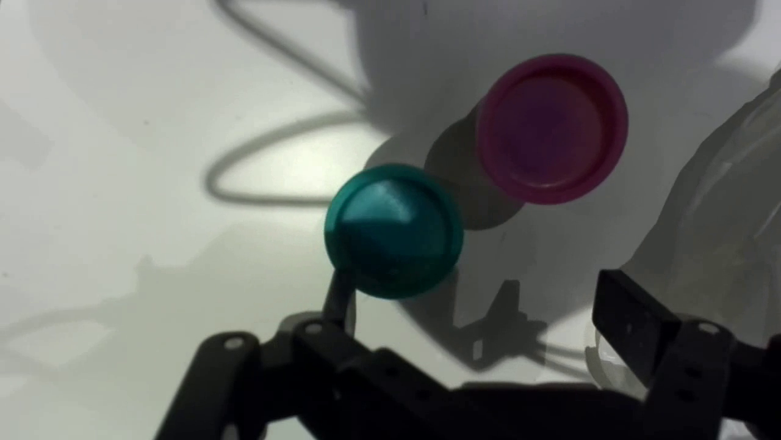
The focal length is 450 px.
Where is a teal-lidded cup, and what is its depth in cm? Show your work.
Pixel: (394, 230)
Edges: (343, 185), (444, 279)
Size in pixels = √((444 − 343)² + (279 − 185)²) = 138 px
True size ≈ 5.2 cm
Distance from the camera = focal length × true size ÷ size in pixels = 450 × 5.2 ÷ 138 = 17.0 cm
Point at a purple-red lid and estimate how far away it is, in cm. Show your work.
Pixel: (551, 117)
Edges: (476, 129), (627, 129)
Size in pixels = 627 − 476 = 151 px
True size ≈ 5.1 cm
Distance from the camera = focal length × true size ÷ size in pixels = 450 × 5.1 ÷ 151 = 15.2 cm
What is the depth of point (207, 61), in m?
0.199
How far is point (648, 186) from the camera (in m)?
0.214
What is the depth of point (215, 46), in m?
0.197
